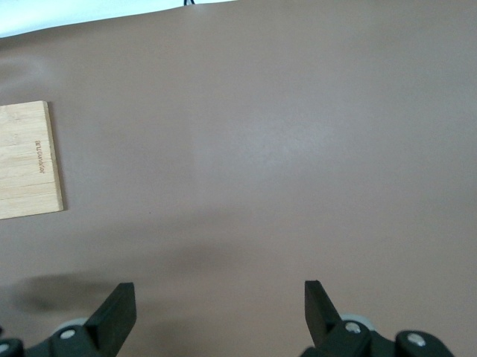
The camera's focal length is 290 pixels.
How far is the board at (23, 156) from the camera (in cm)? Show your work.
True size ≈ 23.4 cm
Edge pixels: (17, 104), (31, 214)
Size in pixels = √((31 - 17)² + (214 - 104)²) = 111 px
Depth = focal length × true size / size in pixels = 290 × 23.4 / 111 = 61.1 cm
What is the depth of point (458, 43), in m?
0.61
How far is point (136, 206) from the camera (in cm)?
62.1
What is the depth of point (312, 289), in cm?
13.5
